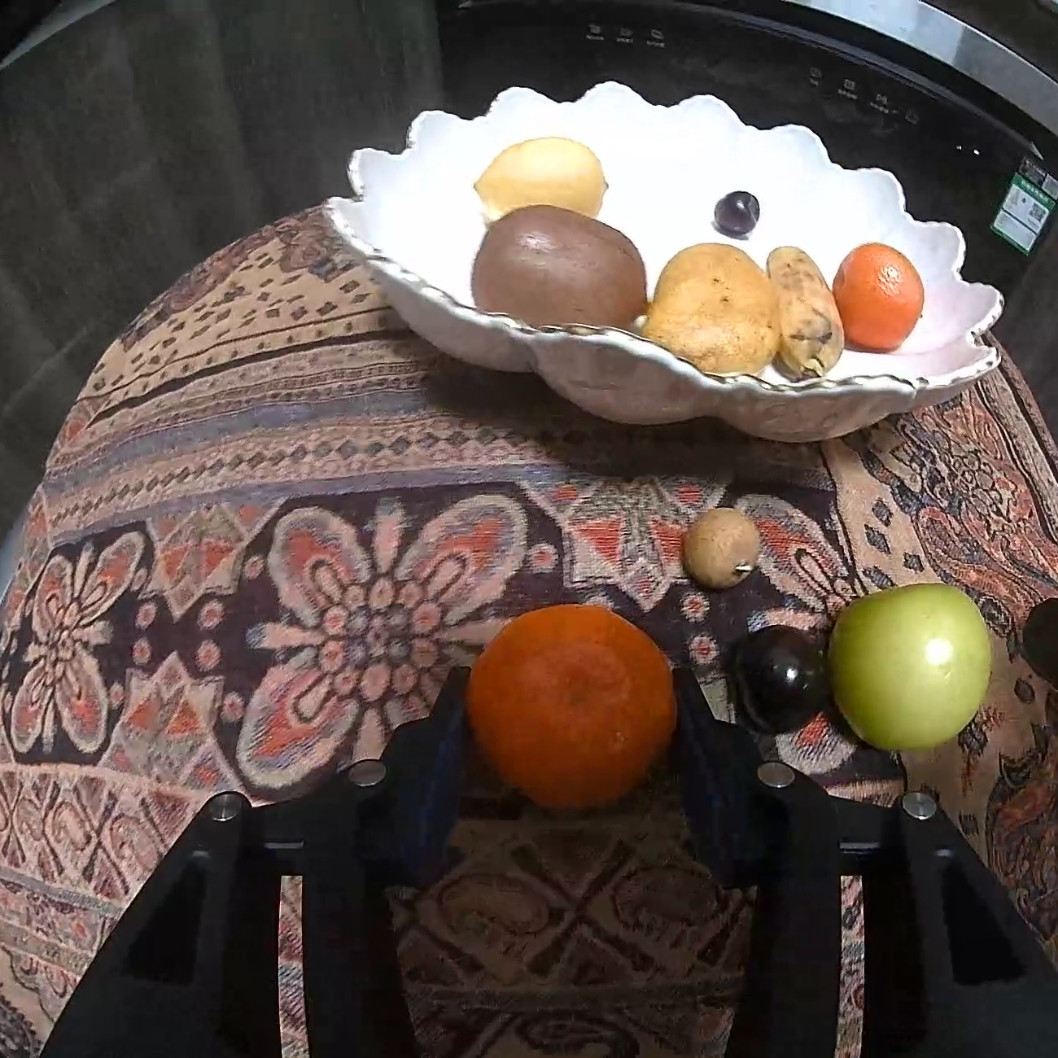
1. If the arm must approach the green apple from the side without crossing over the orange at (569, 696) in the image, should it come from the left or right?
right
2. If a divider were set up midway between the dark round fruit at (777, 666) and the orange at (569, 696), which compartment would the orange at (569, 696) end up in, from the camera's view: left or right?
left
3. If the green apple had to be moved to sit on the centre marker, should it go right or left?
left
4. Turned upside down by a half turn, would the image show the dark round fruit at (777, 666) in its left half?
yes
